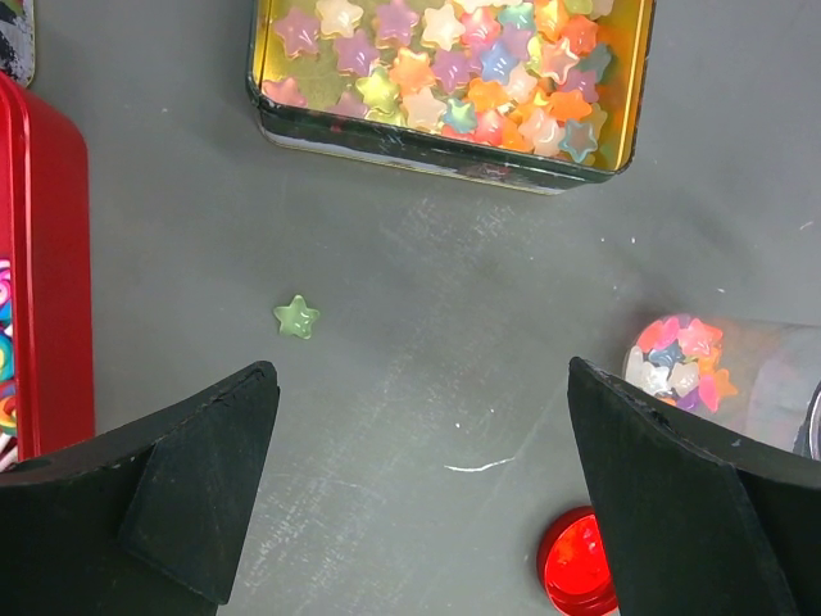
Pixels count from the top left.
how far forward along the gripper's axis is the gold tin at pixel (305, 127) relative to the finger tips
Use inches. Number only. 4.4
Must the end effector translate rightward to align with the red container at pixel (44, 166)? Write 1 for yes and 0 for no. 0
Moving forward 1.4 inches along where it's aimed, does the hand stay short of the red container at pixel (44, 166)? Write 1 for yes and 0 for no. 1
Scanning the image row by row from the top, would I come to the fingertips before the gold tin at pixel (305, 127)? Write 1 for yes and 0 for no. 0
